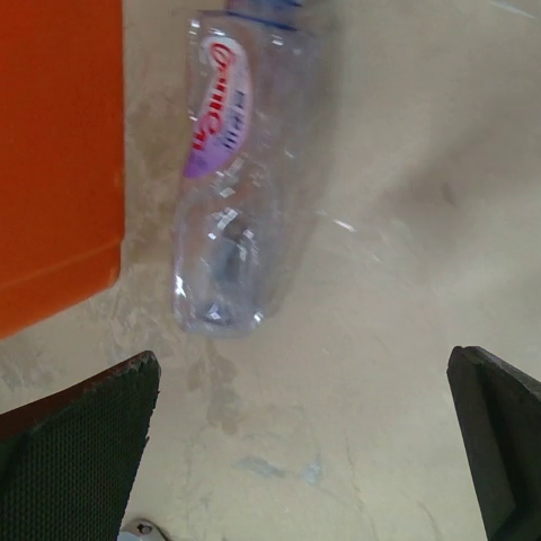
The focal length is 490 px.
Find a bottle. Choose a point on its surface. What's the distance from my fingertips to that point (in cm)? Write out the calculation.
Where the fingertips would meet: at (312, 354), depth ≈ 14.8 cm
Bottle: at (249, 50), depth ≈ 19.7 cm
Forward = object depth - fingertip depth = 19.7 - 14.8 = 4.9 cm
Right of the fingertips ≈ -2.9 cm
Down from the fingertips ≈ -11.6 cm
Total distance = √(forward² + right² + down²) = √(4.9² + (-2.9)² + (-11.6)²) = 12.9 cm
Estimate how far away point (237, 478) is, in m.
0.327
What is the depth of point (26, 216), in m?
0.246
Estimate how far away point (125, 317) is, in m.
0.326
